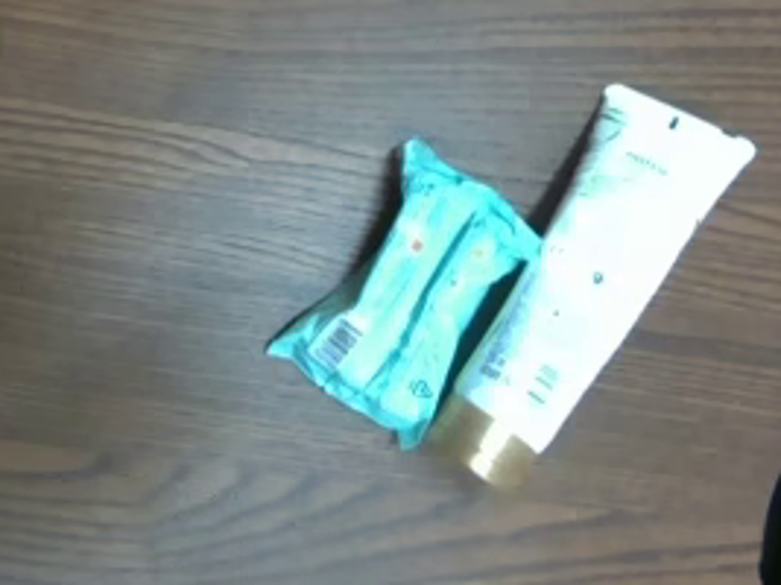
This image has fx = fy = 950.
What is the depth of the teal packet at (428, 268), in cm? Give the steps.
Real size ≈ 12.3 cm
Endpoints: (340, 401), (485, 185)
Size in the image = √((485 - 340)² + (401 - 185)²) = 260 px
Distance from the camera = focal length · real size / size in the image = 950 · 12.3 / 260 = 44.9 cm
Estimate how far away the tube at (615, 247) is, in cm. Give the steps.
Real size ≈ 20.2 cm
Endpoints: (497, 483), (683, 114)
Size in the image = √((683 - 497)² + (483 - 114)²) = 413 px
Distance from the camera = focal length · real size / size in the image = 950 · 20.2 / 413 = 46.5 cm
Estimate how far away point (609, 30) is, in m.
0.504
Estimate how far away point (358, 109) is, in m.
0.484
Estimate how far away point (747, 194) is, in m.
0.500
